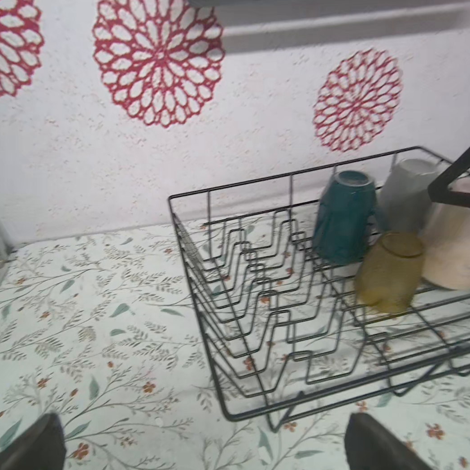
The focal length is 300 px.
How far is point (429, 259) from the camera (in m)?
0.417
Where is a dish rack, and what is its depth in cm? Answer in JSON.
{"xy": [304, 353], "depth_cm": 37.2}
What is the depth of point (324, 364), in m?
0.360
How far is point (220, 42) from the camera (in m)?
0.467
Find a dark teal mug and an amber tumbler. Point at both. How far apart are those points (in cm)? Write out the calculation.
Dark teal mug: at (349, 198), depth ≈ 40.3 cm
Amber tumbler: at (391, 269), depth ≈ 36.3 cm
Gap in the image plane ≈ 9.4 cm
Depth gap = 40.3 − 36.3 = 4.0 cm
Straight-line distance = √(gap in the image plane² + depth gap²) = √(9.4² + 4.0²) = 10.2 cm
